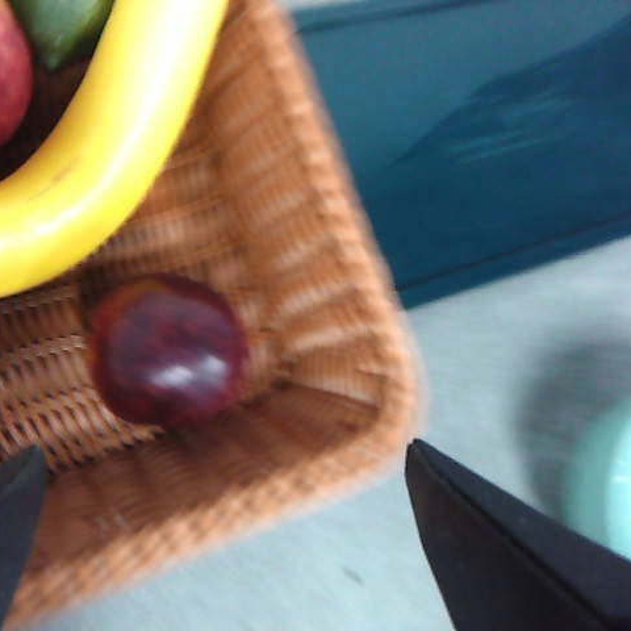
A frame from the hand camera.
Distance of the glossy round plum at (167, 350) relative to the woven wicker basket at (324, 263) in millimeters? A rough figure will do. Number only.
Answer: 80
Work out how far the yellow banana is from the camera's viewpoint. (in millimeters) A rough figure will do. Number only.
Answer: 223
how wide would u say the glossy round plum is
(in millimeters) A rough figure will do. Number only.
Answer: 57
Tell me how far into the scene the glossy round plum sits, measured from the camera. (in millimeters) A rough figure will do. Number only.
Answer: 199
